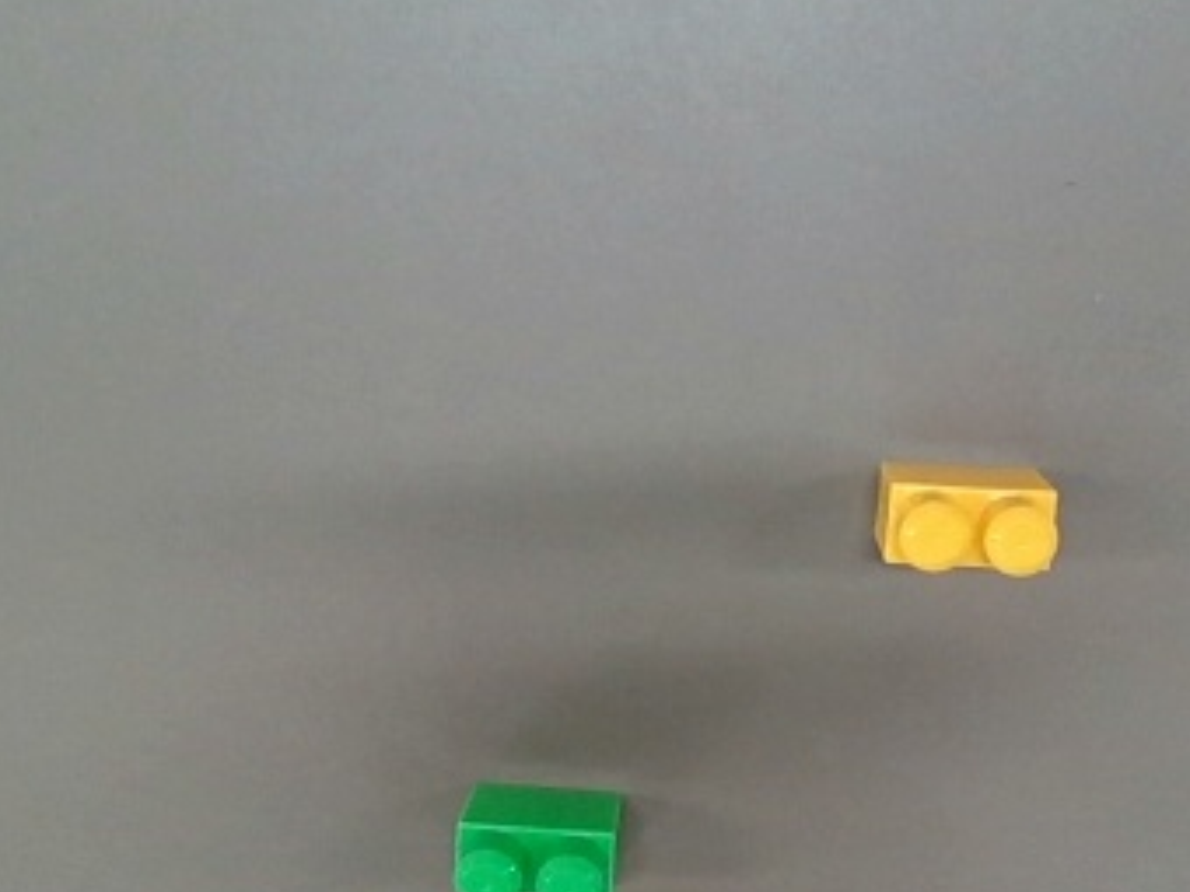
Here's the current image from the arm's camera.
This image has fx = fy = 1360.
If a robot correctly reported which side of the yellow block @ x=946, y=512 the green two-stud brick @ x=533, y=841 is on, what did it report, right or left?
Left.
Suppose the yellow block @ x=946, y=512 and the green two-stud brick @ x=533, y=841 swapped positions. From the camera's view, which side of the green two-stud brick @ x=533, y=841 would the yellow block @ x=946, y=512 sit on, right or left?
Left.
